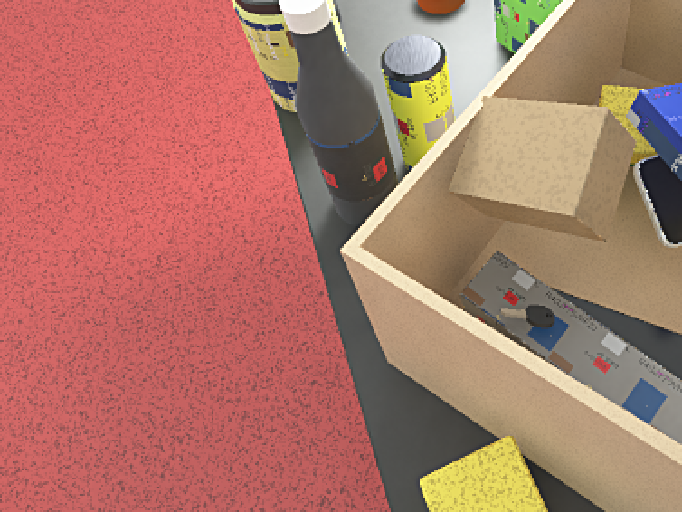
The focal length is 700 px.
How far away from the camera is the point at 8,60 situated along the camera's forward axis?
1.871m

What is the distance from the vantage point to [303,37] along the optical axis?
45.7 centimetres

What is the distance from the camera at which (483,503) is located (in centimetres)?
45.9

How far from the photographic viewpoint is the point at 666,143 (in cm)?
44.6

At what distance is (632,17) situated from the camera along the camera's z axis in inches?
23.16

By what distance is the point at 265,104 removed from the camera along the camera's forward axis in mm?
1612

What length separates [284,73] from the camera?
2.157ft

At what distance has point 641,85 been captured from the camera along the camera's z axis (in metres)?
0.631
